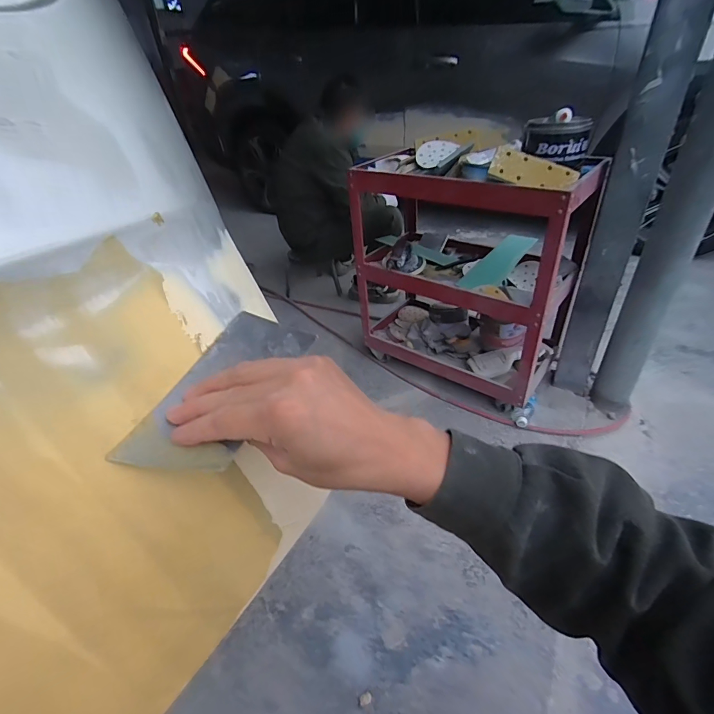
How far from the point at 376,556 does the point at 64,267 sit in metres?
0.959

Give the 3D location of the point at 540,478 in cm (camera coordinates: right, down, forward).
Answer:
(12.0, 7.9, 25.4)

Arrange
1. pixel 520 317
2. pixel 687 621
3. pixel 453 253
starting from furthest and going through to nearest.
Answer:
1. pixel 453 253
2. pixel 520 317
3. pixel 687 621

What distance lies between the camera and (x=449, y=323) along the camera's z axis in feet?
4.826

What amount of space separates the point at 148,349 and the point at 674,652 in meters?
0.374

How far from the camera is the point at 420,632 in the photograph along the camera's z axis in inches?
33.60

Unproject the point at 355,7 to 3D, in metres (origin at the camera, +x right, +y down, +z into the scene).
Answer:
(-0.009, -1.910, 2.123)

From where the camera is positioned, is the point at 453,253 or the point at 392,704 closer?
the point at 392,704

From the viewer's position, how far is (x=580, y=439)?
1246 millimetres

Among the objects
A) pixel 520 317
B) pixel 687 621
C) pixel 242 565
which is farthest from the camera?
pixel 520 317

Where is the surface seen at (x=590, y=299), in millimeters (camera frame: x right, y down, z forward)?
(697, -172, 1158)

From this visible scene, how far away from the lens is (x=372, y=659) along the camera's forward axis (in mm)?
824

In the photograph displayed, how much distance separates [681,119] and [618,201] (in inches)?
7.78

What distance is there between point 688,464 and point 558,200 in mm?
937

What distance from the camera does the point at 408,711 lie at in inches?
29.88

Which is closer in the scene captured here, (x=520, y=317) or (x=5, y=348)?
(x=5, y=348)

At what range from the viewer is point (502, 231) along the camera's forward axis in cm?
252.1

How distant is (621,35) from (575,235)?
1348mm

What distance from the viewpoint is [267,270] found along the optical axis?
2.348 meters

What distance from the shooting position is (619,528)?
9.62 inches

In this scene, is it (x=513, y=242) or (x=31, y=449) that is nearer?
(x=31, y=449)

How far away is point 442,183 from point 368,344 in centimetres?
66.3

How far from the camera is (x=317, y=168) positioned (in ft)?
5.169
